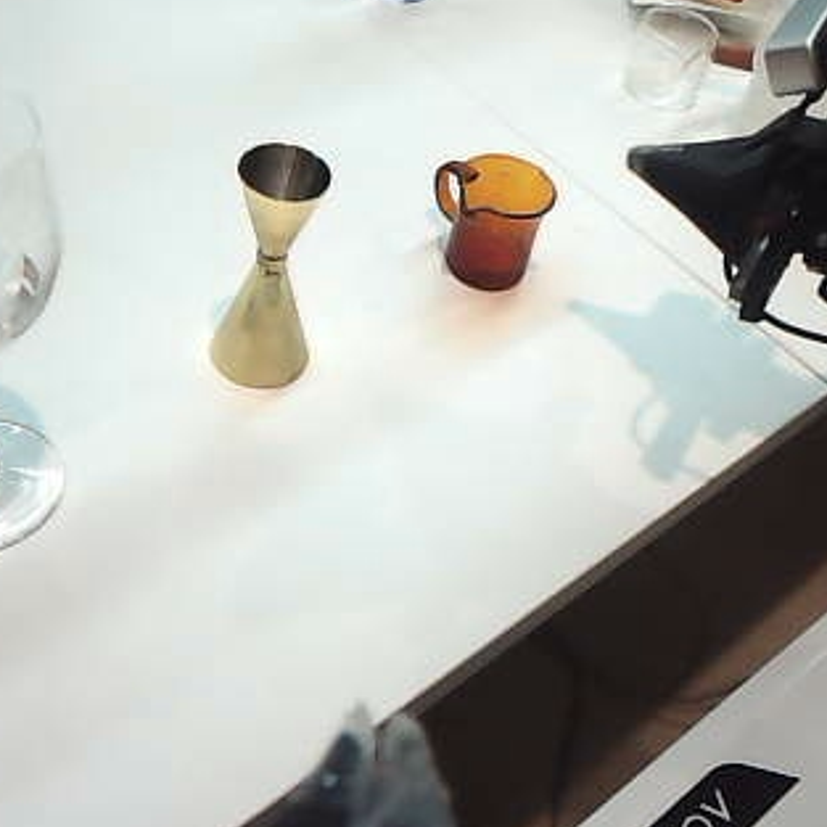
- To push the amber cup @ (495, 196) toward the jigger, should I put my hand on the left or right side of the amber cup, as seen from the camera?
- Right.
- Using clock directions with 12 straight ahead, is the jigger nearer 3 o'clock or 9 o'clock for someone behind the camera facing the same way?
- 9 o'clock.
